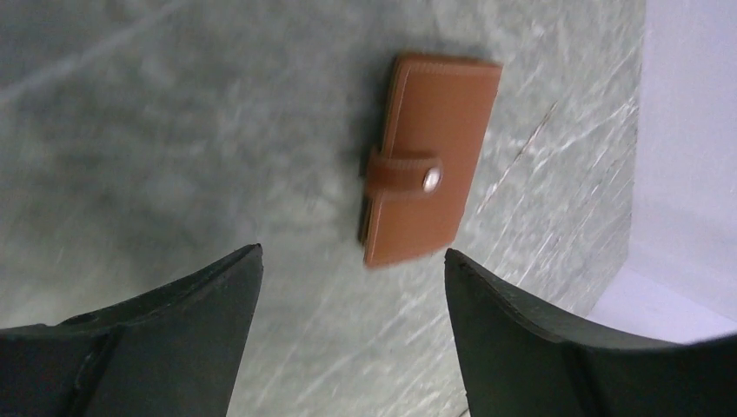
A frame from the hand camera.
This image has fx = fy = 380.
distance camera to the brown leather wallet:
0.174 m
